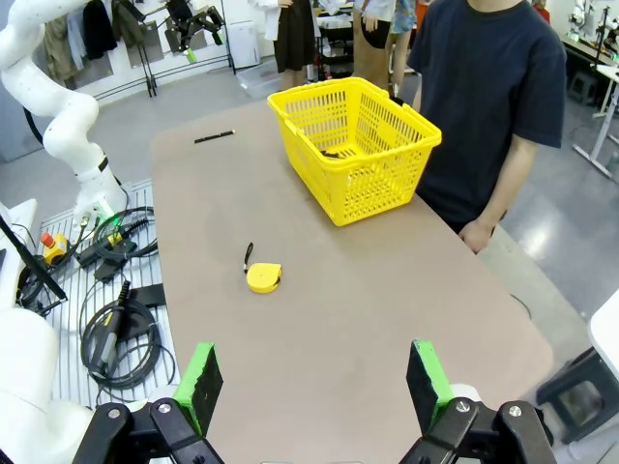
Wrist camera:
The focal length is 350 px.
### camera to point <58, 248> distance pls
Depth: 0.88 m.

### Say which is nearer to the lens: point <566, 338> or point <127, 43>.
It looks like point <566, 338> is nearer.

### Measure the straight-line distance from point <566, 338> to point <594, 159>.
About 2.07 m, straight-line.

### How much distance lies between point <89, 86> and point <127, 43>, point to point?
Roughly 0.72 m in a straight line.

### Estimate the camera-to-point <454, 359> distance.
Somewhere near 0.52 m.

